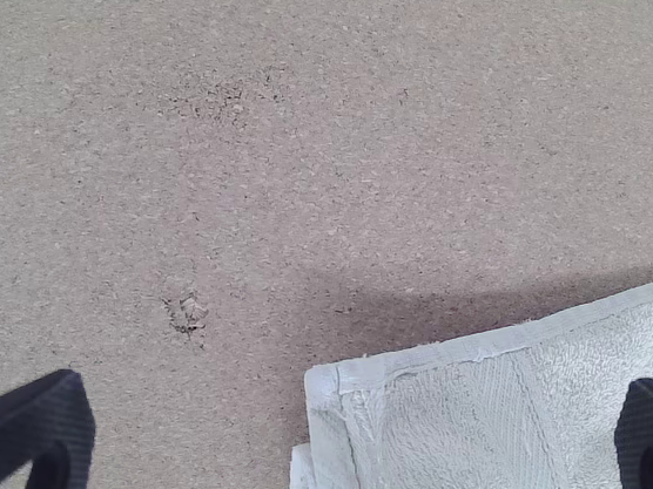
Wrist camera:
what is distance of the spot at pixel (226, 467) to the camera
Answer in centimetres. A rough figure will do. Around 21 centimetres.
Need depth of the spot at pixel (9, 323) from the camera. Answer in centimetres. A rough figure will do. Somewhere near 19 centimetres.
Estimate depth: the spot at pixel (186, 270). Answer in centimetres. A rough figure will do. 21 centimetres.
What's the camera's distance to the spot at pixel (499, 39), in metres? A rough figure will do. Depth: 0.22 metres.
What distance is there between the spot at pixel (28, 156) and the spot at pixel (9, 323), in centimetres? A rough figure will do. 6 centimetres or so.
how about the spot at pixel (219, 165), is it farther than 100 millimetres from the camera Yes.
